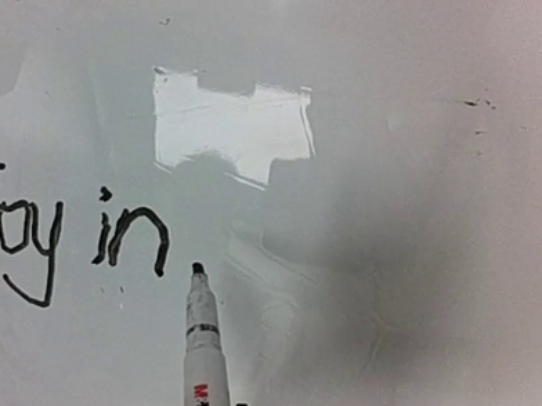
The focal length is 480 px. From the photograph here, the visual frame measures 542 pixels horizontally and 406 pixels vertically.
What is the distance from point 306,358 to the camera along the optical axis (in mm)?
179

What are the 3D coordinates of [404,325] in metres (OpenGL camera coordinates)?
(0.051, -0.045, -0.170)

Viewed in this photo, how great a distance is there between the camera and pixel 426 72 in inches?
5.75

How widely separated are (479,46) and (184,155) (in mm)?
107

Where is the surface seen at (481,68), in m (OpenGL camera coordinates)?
(0.070, 0.044, -0.143)

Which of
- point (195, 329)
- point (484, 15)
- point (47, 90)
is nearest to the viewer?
point (195, 329)

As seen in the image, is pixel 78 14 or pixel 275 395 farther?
pixel 275 395

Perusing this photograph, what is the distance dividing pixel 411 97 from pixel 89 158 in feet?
0.383

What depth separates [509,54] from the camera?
0.140 metres

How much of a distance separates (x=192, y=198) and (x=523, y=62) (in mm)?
125

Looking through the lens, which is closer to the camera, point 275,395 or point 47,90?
point 47,90

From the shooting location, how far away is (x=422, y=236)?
0.530 ft

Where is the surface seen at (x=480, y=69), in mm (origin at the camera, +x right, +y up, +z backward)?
(70, 43, -143)

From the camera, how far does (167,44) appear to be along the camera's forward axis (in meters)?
0.153

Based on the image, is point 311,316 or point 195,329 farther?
point 311,316

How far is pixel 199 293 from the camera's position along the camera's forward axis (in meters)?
0.129

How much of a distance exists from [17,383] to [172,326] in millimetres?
100

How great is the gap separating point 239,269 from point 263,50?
0.256ft

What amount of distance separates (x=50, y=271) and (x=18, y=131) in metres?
0.060

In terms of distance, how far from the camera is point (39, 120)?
167 millimetres

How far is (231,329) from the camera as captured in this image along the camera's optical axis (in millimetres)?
180

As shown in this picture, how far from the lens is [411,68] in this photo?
0.146 m

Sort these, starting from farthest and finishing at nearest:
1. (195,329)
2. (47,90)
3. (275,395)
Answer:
1. (275,395)
2. (47,90)
3. (195,329)
